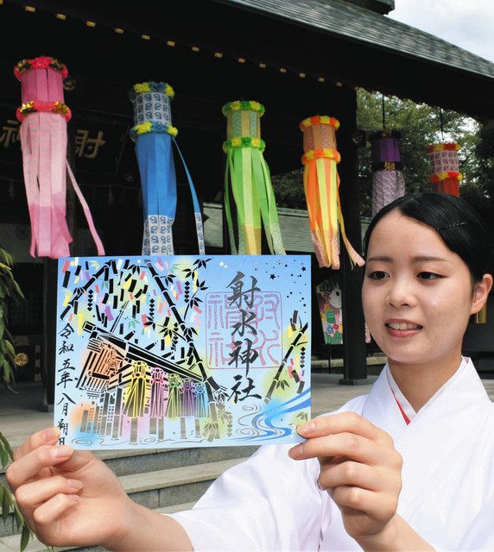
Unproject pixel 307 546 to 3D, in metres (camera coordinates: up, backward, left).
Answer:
(-0.57, -1.24, -0.13)

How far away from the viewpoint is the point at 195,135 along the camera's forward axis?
25.6 ft

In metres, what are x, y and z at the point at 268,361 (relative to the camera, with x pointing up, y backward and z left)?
(-0.14, -0.95, -0.03)

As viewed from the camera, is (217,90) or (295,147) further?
(295,147)

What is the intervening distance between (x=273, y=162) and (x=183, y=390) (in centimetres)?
781

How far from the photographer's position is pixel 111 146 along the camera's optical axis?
26.9 ft

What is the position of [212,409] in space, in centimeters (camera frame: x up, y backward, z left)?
(-22, -94, 6)

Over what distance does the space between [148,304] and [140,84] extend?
4.79 meters

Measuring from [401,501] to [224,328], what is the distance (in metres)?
0.52

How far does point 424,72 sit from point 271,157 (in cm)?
255

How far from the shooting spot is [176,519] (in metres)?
1.11

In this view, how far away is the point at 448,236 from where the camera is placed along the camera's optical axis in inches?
45.1

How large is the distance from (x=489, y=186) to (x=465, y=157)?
9.19m

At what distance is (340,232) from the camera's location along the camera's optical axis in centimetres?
711

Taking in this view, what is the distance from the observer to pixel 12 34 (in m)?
5.23

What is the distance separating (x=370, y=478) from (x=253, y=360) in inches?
9.9

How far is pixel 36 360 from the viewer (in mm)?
9398

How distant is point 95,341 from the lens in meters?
0.96

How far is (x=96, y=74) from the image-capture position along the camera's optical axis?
569 centimetres

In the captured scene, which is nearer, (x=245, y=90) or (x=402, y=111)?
(x=245, y=90)

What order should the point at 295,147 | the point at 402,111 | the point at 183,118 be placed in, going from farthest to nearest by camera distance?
the point at 402,111
the point at 295,147
the point at 183,118

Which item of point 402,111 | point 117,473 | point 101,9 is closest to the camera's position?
point 117,473

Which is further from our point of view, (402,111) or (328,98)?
(402,111)
